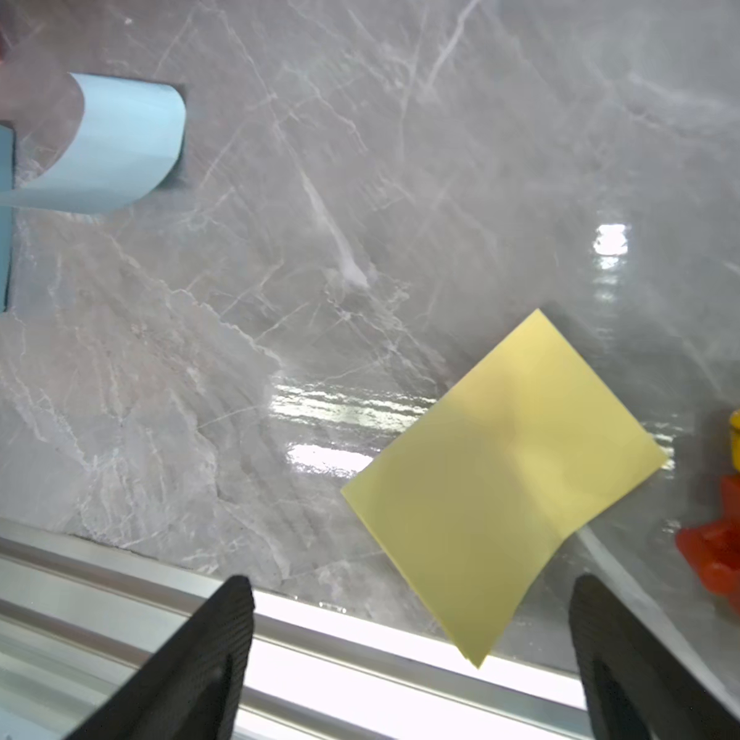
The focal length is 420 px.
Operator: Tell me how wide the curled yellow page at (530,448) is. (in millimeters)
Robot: 72 mm
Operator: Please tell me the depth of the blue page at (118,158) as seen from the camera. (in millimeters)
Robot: 162 mm
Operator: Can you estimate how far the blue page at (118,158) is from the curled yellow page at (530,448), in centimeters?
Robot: 18.3 cm
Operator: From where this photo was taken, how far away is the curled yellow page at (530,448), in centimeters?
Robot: 12.1 cm
